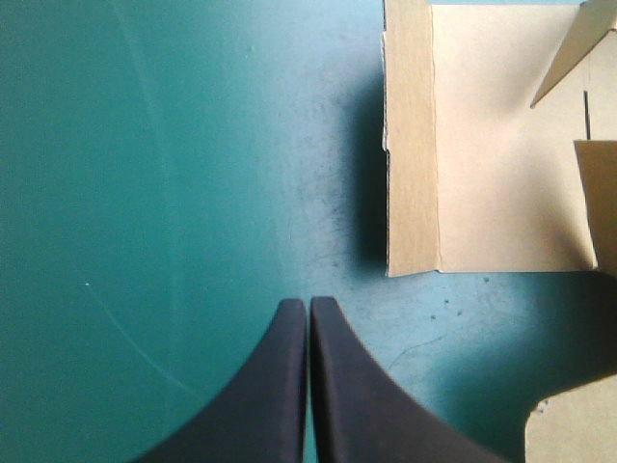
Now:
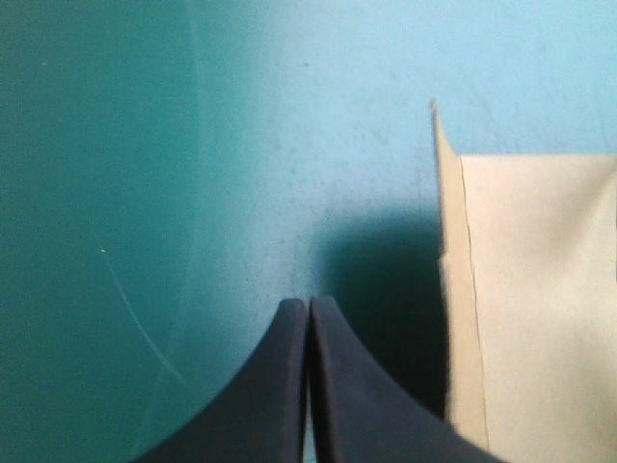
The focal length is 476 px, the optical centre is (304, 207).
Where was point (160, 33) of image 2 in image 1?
[92, 46]
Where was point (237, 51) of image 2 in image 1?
[174, 44]
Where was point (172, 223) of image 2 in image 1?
[144, 233]
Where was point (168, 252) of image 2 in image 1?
[146, 263]
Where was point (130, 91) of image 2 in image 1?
[75, 112]
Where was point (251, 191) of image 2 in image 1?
[216, 183]
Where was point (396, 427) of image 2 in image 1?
on the gripper
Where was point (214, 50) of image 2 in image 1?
[150, 49]
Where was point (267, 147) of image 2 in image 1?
[224, 134]
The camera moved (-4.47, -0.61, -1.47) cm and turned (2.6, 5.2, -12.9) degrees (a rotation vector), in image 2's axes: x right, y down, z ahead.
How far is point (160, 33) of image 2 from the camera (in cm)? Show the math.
Same point in image 1: (92, 46)
Lens distortion: small
Without the rotation = (92, 46) rotated by (-2.6, -5.2, 12.9) degrees = (83, 14)
Disparity in x = 83 − 160 = -77 px
Pixels from centre = 83 − 304 = -221 px
Depth = (focal length × move right − pixels from centre × move ahead) / disparity = (476 × (-4.47) − (-221) × (-1.47)) / (-77) = (-2127.72 − 324.87) / (-77) = -2452.59 / (-77) = 31.9 cm
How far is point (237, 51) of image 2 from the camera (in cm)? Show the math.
Same point in image 1: (174, 44)
Lens distortion: small
Without the rotation = (174, 44) rotated by (-2.6, -5.2, 12.9) degrees = (167, 34)
Disparity in x = 167 − 237 = -70 px
Pixels from centre = 167 − 304 = -137 px
Depth = (focal length × move right − pixels from centre × move ahead) / disparity = (476 × (-4.47) − (-137) × (-1.47)) / (-70) = (-2127.72 − 201.39) / (-70) = -2329.11 / (-70) = 33.3 cm
